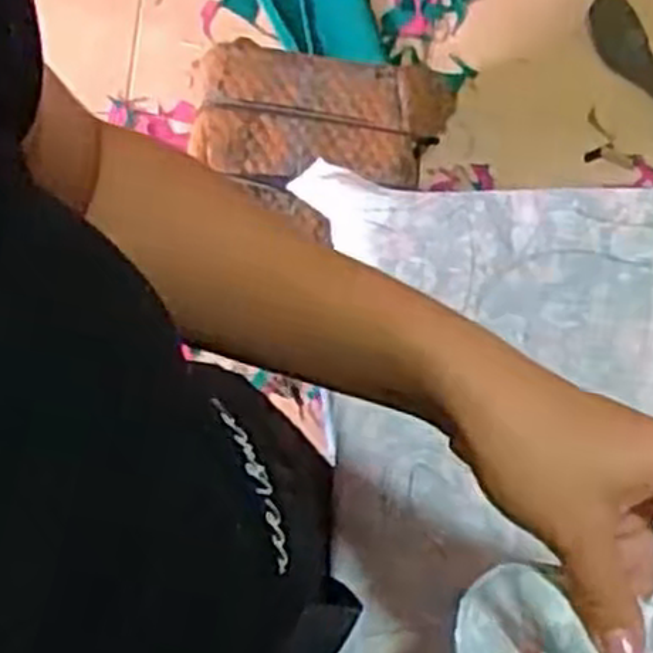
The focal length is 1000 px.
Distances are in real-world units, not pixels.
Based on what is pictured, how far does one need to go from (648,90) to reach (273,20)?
0.595 metres

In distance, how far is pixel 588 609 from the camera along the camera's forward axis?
0.333 m

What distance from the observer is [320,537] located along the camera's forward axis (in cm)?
50.2

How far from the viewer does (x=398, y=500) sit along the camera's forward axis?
0.599m

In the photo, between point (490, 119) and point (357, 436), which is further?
point (490, 119)

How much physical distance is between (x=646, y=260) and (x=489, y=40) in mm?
998

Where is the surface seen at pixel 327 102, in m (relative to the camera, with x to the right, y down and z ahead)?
(0.002, -0.271, 1.218)

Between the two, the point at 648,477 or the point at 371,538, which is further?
the point at 371,538

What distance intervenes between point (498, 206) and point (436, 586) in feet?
0.823

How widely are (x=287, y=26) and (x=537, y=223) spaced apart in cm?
105.1

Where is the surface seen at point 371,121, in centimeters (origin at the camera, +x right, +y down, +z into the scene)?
(5.5, -24.8, 121.4)

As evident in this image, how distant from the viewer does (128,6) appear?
1.626 metres

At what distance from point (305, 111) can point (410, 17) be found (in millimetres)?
458

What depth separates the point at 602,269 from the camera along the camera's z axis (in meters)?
0.641

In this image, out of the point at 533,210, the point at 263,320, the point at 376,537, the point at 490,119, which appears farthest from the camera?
the point at 490,119

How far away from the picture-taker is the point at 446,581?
58.0 cm

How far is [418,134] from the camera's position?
1226 mm

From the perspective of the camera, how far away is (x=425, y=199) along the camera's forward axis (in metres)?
0.664

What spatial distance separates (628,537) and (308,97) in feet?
3.079

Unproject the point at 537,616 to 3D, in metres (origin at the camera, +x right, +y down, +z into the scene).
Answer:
(0.075, 0.104, 0.351)

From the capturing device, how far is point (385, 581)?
23.05 inches

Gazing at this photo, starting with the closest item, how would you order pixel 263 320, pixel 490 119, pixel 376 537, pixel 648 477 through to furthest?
pixel 648 477
pixel 263 320
pixel 376 537
pixel 490 119

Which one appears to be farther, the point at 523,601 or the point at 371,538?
the point at 371,538
